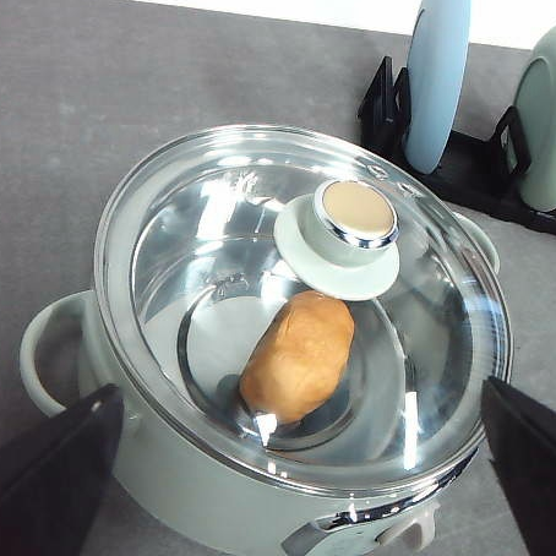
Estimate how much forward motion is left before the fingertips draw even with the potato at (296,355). 180 millimeters.
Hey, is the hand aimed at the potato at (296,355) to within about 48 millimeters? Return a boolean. False
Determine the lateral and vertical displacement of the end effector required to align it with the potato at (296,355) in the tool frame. 5 millimeters left, 94 millimeters down.
